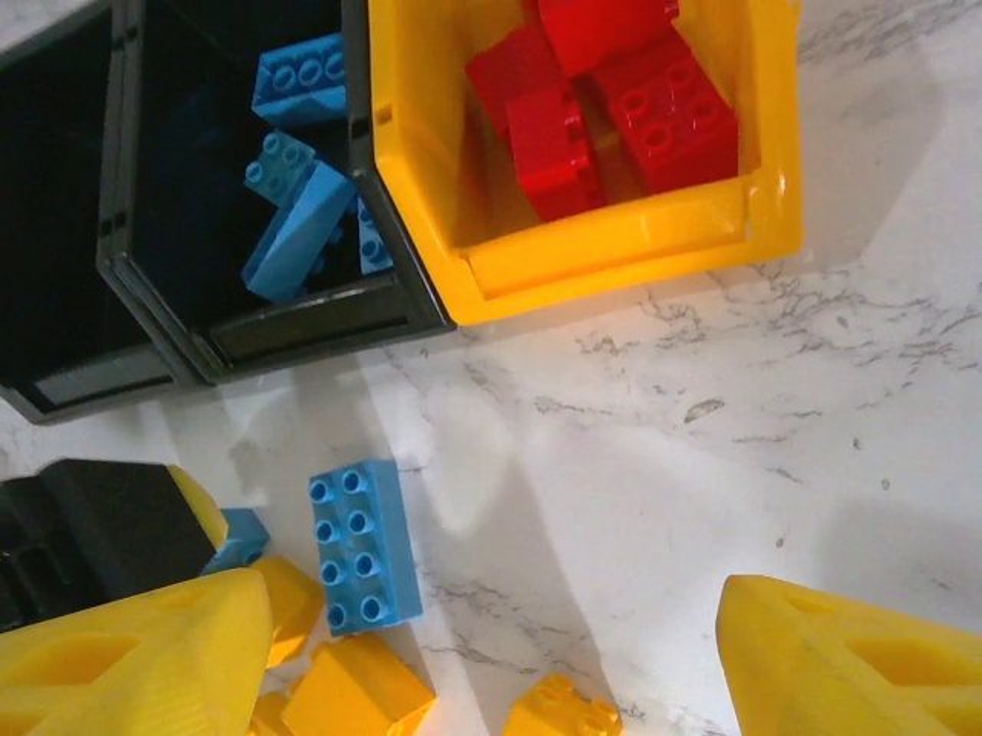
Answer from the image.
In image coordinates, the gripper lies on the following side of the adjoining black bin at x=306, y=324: right.
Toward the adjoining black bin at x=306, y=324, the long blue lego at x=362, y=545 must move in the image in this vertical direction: up.
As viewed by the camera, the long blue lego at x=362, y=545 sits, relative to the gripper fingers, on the left.
